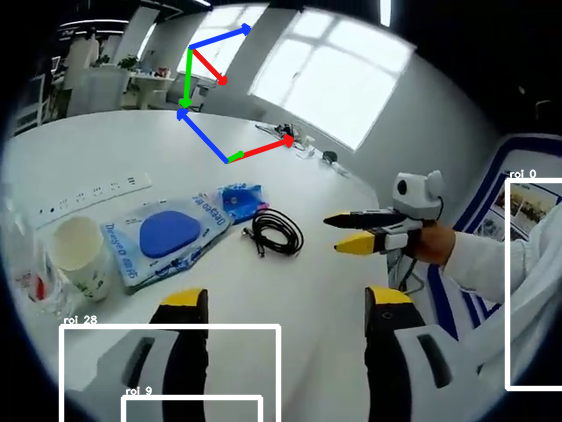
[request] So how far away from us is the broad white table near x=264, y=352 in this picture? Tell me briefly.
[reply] Around 0.180 meters.
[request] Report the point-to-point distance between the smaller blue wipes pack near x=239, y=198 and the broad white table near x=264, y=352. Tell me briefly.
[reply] Estimated: 0.303 meters.
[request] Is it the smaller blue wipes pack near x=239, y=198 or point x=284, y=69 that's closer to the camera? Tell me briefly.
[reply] The smaller blue wipes pack near x=239, y=198 is the nearer one.
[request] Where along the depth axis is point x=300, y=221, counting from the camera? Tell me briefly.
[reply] Around 0.480 meters.
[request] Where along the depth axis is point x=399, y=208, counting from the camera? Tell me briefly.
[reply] 0.264 meters, roughly.
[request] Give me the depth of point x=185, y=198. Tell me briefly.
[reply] Somewhere near 0.310 meters.
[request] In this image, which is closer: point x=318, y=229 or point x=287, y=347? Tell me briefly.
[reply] That's point x=287, y=347.
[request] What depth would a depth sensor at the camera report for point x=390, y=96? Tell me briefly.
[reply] 1.585 meters or so.
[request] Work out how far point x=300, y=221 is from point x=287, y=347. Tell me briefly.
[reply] Just about 0.324 meters.
